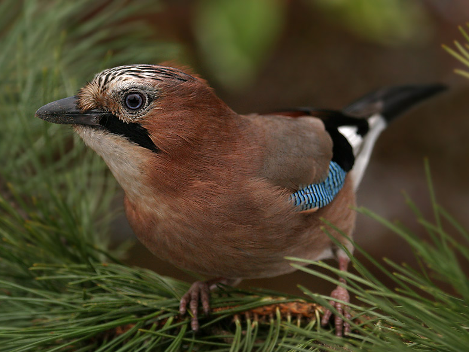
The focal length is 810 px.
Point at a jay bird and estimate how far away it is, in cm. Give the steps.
Pixel: (230, 172)
Edge pixels: (36, 115), (352, 199)
Apparent size = sqrt((352 - 36)**2 + (199 - 115)**2) = 327 px
Actual size ~ 18.0 cm
Distance = focal length * actual size / apparent size = 810 * 18.0 / 327 = 44.6 cm
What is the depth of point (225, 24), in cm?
62.3
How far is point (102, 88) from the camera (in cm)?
42.4
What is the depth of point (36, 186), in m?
0.495
